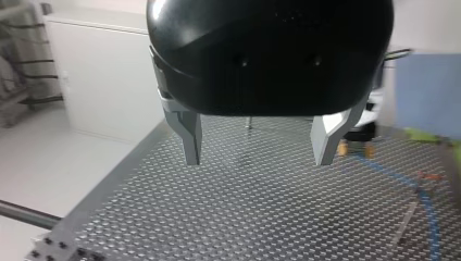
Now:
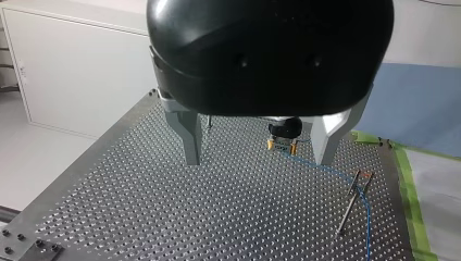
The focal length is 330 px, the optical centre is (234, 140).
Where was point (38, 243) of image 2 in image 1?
[79, 251]
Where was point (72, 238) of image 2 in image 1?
[112, 246]
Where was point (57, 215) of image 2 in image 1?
[97, 223]
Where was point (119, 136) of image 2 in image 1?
[158, 140]
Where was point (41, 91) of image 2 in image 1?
[85, 100]
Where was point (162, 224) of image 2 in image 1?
[203, 232]
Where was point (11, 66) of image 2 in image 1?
[55, 77]
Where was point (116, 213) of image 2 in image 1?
[156, 220]
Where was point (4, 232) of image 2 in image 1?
[47, 239]
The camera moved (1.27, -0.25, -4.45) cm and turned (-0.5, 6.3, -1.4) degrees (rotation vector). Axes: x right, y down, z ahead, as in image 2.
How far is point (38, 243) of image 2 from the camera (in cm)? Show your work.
Same point in image 1: (79, 251)
Lens distortion: small
Corrected for the turn = (79, 251) rotated by (0.5, -6.3, 1.4) degrees = (30, 250)
Parallax in x = 30 - 38 = -8 px, too small to triangulate
Estimated depth: about 59.5 cm
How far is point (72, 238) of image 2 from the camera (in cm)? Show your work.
Same point in image 1: (112, 246)
Lens distortion: small
Corrected for the turn = (112, 246) rotated by (0.5, -6.3, 1.4) degrees = (67, 244)
Parallax in y = 244 - 238 = 6 px, too small to triangulate
Estimated depth: about 61.7 cm
